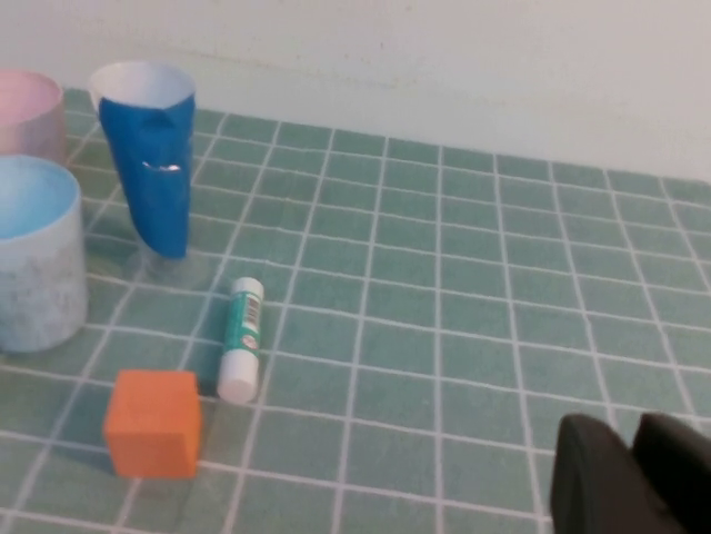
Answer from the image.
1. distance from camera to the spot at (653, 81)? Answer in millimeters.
518 mm
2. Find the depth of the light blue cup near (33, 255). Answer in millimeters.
305 mm
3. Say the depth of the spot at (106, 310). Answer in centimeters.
38 cm
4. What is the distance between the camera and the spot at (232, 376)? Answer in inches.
13 in
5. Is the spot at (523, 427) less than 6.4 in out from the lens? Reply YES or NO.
NO
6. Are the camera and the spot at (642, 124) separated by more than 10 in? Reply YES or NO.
YES
